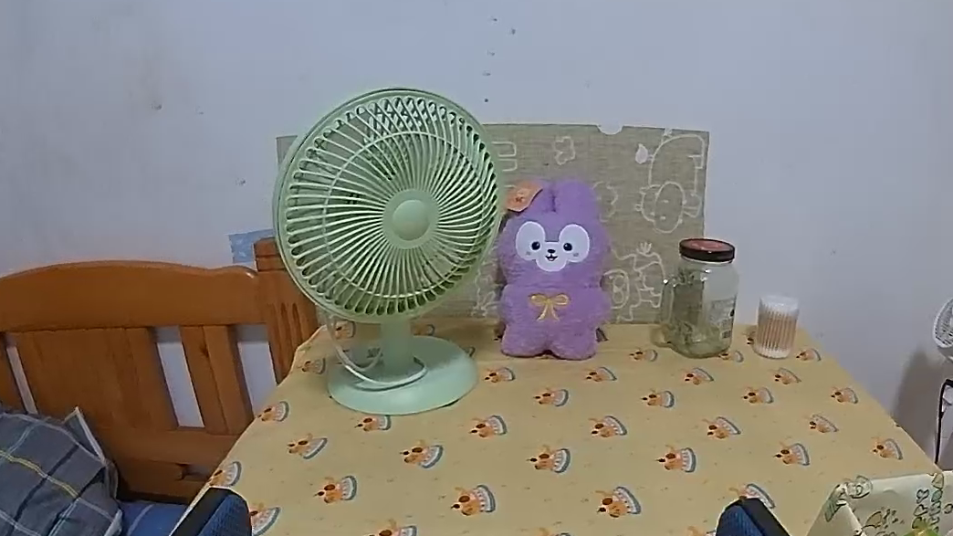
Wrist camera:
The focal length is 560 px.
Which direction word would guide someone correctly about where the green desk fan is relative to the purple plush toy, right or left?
Left
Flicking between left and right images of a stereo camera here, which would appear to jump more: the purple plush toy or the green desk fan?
The green desk fan
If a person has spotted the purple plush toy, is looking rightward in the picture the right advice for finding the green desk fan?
No
